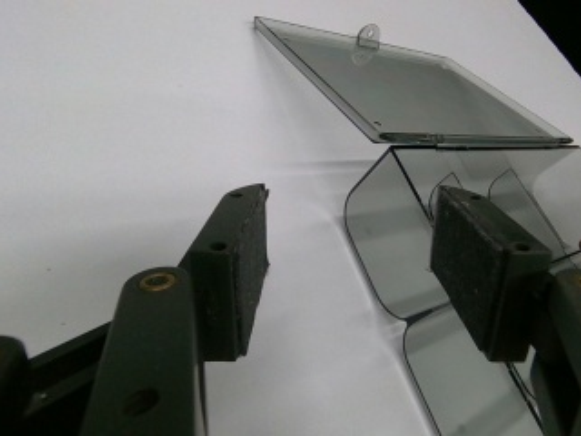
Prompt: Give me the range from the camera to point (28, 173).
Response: Roughly 13.5 cm.

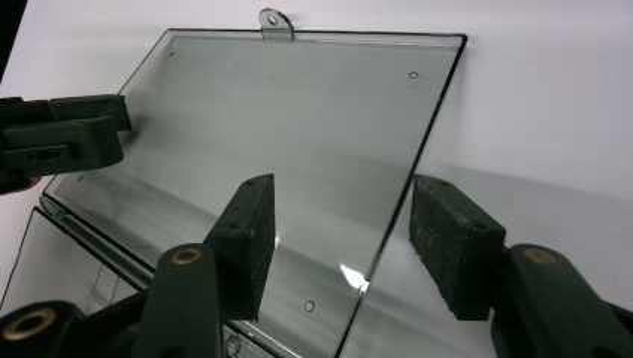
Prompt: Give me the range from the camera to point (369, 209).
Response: Roughly 12.8 cm.

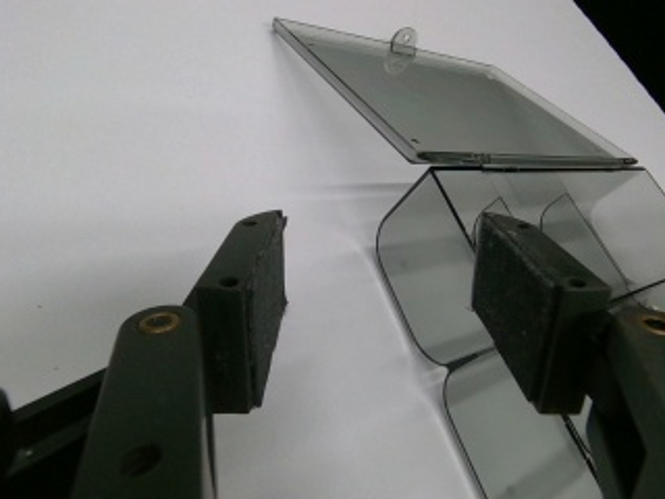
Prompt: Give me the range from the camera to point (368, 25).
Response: Roughly 27.7 cm.

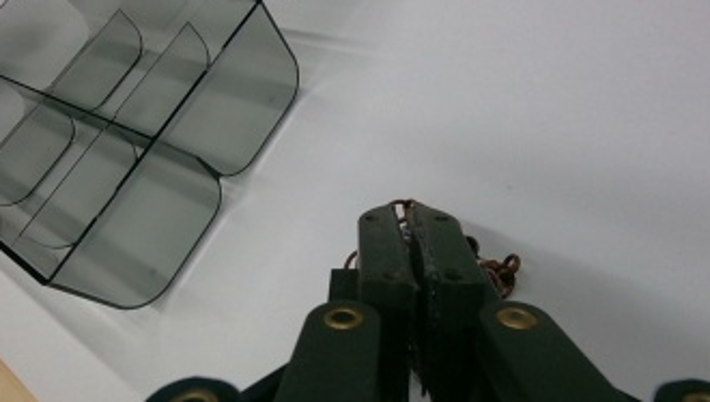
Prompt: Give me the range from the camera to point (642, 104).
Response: Roughly 15.1 cm.

